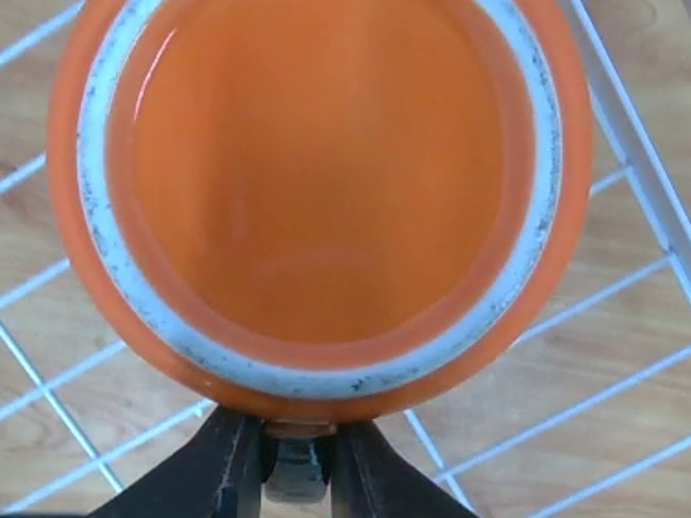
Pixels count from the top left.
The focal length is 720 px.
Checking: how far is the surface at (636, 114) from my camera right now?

23.8 cm

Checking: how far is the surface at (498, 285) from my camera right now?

11.0 cm

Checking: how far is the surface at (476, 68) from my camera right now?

11.1 cm

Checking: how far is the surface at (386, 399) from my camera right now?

11.1 cm

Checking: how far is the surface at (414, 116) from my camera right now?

11.2 cm

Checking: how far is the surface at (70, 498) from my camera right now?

24.8 cm

